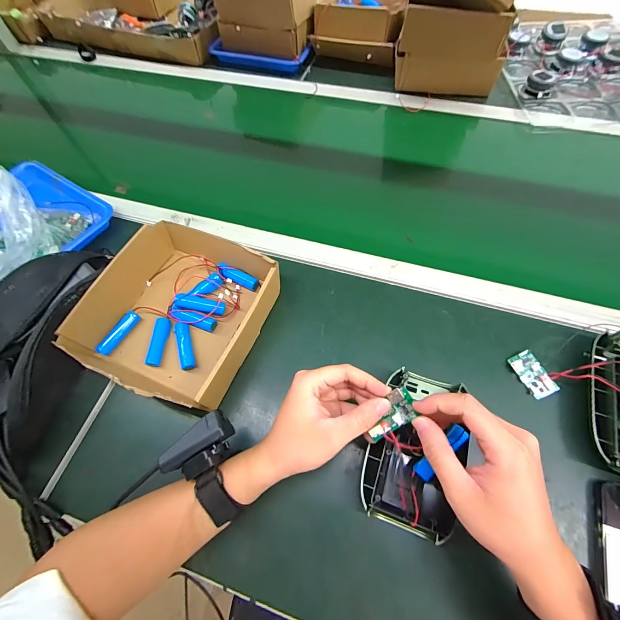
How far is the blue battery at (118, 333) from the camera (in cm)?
43.3
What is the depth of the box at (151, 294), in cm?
41.9
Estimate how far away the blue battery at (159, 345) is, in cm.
42.7
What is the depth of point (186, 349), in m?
0.412
